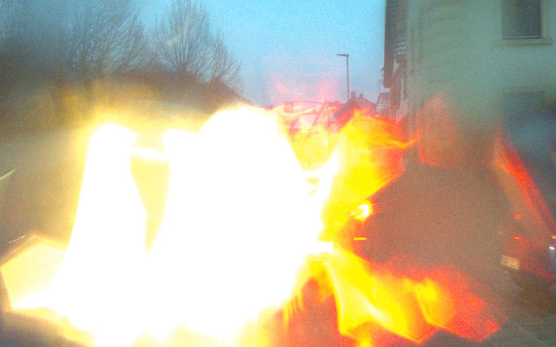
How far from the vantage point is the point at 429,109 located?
22.8 m

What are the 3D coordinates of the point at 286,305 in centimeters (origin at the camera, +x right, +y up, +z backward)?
(11, -153, -952)

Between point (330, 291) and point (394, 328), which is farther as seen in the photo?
point (330, 291)

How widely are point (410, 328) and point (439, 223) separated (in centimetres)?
1005

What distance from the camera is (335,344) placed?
9.64m

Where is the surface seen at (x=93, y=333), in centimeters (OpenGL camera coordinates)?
(-169, -140, -728)

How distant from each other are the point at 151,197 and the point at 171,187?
0.65 m

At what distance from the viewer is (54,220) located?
804 inches

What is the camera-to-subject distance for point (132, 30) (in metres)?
33.5

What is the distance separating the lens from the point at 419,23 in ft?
80.7

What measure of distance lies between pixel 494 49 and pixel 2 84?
1265 centimetres

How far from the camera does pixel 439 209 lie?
19603 mm

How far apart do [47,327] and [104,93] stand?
27.7 metres

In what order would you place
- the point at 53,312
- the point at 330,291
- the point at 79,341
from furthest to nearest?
the point at 330,291, the point at 53,312, the point at 79,341

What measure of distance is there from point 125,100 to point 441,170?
17.7 m

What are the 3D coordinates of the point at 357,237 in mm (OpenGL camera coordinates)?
(977, -748, -9630)

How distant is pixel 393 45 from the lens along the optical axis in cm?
3656

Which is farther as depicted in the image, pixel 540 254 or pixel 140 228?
pixel 140 228

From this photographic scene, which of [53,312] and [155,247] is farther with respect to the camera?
[155,247]

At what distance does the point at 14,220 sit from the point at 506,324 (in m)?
13.2

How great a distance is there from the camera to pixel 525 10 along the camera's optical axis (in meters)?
21.6

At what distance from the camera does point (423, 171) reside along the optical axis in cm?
2476

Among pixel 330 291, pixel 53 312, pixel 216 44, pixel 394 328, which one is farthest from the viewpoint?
pixel 216 44
